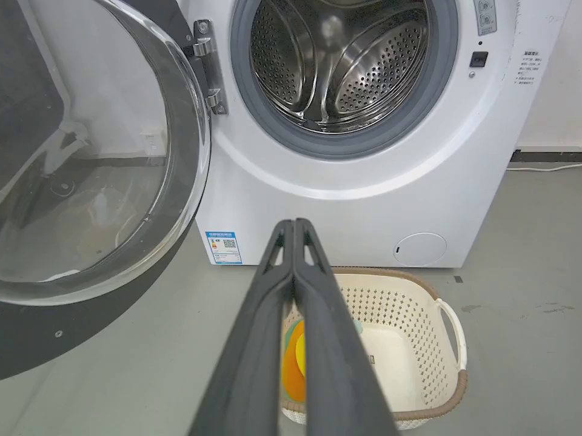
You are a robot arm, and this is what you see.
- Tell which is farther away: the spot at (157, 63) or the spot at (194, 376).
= spot at (194, 376)
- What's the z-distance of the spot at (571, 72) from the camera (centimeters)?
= 86.4
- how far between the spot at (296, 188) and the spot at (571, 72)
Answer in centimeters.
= 101.5
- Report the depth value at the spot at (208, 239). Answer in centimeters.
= 69.3
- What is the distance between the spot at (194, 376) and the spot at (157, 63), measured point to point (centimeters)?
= 54.6
